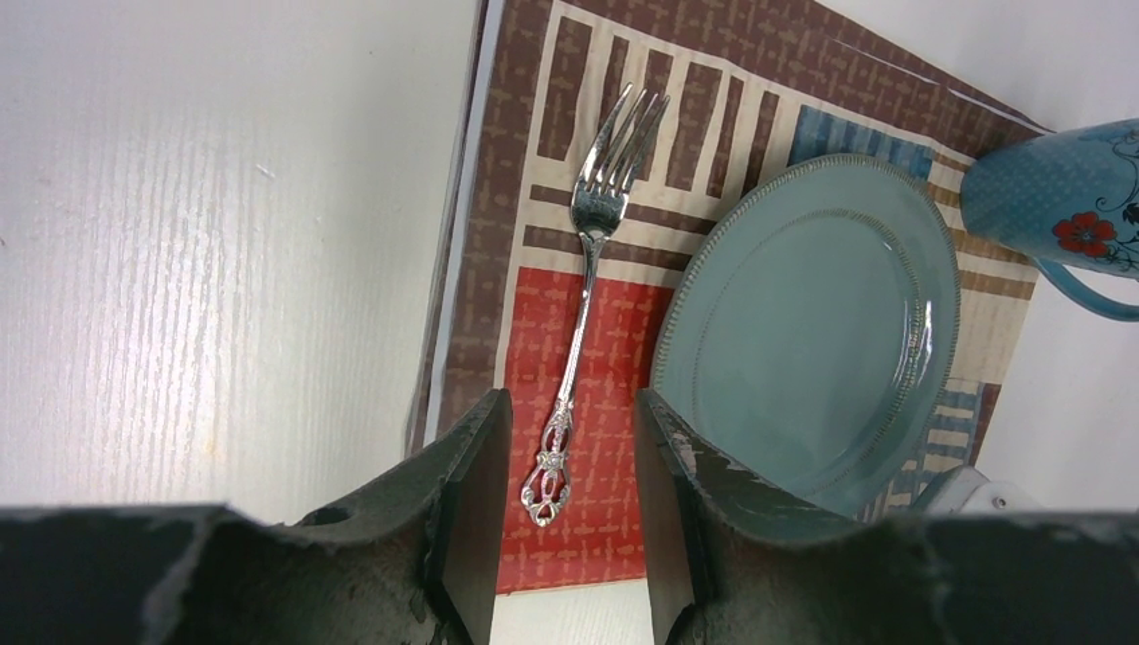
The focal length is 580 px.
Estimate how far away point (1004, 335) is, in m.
0.399
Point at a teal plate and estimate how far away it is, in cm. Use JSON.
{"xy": [805, 356], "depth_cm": 32.6}
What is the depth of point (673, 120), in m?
0.264
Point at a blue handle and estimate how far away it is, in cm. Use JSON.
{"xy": [1098, 303], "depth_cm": 35.0}
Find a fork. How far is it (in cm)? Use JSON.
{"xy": [618, 151], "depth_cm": 25.6}
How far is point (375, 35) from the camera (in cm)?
20.8
